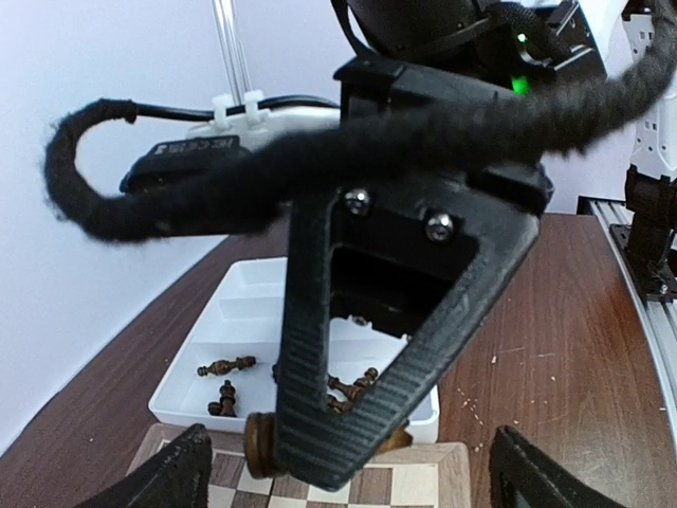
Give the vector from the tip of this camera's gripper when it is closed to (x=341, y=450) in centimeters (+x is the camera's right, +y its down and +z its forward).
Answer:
(-0.2, -1.7, -2.9)

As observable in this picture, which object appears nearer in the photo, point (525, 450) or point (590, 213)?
point (525, 450)

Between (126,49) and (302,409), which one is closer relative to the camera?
(302,409)

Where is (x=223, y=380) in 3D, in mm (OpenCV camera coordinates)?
(-136, 127, 361)

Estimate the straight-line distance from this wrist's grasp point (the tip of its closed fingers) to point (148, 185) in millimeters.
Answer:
112

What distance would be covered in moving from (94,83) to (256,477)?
61.6cm

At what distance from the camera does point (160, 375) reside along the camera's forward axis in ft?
1.261

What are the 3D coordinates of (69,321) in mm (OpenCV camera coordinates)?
(-417, 84, 416)

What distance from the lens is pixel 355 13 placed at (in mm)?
136

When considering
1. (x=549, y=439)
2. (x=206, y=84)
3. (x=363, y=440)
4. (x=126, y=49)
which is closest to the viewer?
(x=363, y=440)

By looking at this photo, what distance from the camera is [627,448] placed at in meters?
0.208

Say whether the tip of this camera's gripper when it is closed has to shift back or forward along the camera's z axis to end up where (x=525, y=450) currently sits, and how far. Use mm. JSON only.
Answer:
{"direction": "back", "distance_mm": 19}

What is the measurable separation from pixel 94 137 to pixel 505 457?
62.0cm

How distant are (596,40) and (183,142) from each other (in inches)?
9.16

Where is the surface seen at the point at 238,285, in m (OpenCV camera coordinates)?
(-0.159, 0.030, 0.499)

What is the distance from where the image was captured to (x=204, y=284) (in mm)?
560

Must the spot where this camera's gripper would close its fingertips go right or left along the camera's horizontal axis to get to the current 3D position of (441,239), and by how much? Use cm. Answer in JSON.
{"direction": "right", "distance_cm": 2.1}

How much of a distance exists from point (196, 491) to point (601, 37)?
0.979 feet

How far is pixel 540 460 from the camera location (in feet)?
0.226

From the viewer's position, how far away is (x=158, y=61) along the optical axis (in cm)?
52.2

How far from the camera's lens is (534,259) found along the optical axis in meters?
0.463

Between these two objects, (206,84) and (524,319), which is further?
(206,84)

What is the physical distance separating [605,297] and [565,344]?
0.362ft

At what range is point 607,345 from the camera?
30.5cm

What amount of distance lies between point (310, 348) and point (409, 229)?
0.120ft

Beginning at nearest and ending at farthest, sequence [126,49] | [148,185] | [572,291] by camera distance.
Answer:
[148,185]
[572,291]
[126,49]

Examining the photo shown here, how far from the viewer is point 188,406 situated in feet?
1.090
